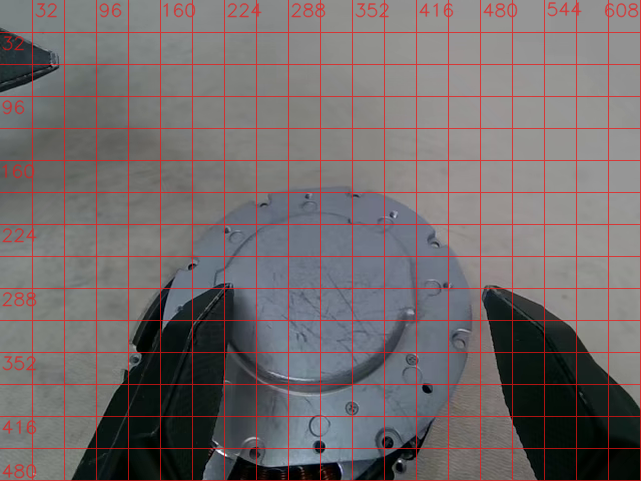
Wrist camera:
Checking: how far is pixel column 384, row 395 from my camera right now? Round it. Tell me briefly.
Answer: 9 centimeters, roughly.
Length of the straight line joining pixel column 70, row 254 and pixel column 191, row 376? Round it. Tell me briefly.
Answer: My estimate is 12 centimeters.
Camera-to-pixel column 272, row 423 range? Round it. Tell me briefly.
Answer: Around 9 centimeters.
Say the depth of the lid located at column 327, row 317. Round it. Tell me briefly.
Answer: I'd estimate 10 centimeters.
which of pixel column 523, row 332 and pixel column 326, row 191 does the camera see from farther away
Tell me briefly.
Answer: Pixel column 326, row 191, it's more distant.
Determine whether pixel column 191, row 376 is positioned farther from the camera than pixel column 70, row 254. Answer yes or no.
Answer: no
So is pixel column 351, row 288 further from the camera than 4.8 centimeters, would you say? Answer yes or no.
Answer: yes
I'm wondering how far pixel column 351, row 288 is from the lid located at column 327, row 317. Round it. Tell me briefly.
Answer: Straight line: 1 centimeter.
